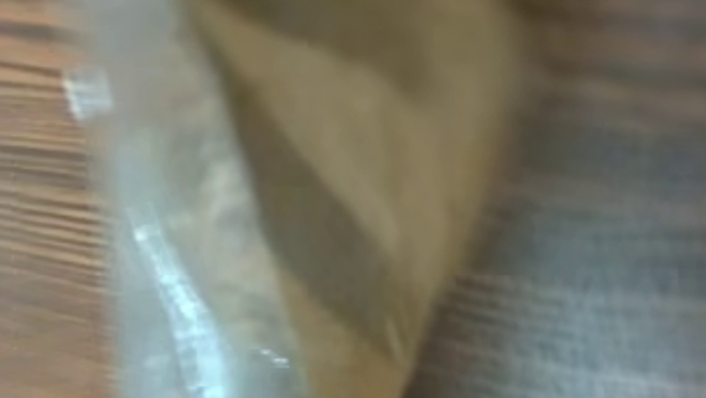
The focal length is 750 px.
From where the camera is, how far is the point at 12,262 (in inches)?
8.89

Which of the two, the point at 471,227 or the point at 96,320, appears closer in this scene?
the point at 471,227

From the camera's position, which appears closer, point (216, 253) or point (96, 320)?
point (216, 253)

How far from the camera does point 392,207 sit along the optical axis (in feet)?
0.562

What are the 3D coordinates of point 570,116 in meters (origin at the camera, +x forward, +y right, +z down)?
(0.152, 0.042, -0.016)

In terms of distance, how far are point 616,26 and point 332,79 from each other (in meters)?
0.058

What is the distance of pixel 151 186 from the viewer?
192mm

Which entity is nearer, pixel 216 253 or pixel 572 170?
pixel 572 170

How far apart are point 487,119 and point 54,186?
0.402ft

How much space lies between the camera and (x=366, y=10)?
0.517 feet

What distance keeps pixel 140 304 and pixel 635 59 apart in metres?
0.143

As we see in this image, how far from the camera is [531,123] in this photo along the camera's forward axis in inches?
6.12

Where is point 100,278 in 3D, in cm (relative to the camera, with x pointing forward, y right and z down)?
(21.5, -7.4, 2.3)

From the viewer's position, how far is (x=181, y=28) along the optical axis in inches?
6.78

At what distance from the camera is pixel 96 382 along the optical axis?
23.4 cm

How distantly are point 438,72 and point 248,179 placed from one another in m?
0.051

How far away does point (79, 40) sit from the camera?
0.608ft
